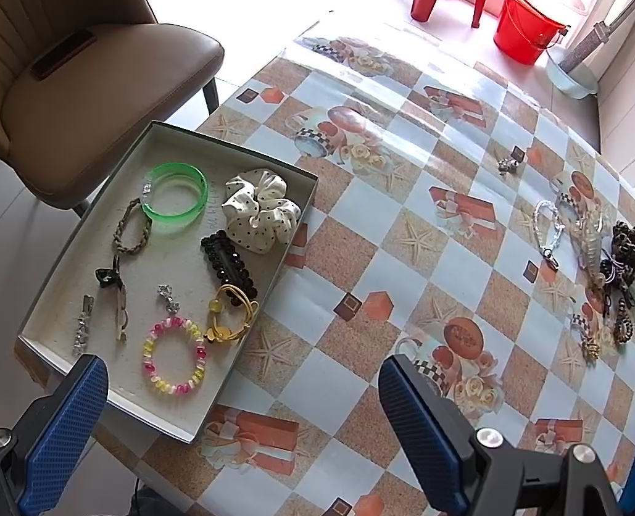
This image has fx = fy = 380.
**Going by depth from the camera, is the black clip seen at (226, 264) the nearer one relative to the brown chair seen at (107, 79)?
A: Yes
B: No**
A

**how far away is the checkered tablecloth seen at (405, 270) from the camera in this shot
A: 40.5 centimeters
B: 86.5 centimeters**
A

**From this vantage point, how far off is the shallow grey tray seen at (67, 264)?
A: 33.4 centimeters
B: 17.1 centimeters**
A

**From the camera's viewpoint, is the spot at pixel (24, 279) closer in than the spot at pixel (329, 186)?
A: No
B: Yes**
A

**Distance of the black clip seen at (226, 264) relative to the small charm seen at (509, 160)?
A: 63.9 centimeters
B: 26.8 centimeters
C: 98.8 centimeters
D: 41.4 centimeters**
D

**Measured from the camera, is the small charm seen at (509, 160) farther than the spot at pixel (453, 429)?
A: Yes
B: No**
A

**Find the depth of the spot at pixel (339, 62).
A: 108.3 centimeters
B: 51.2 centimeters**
B

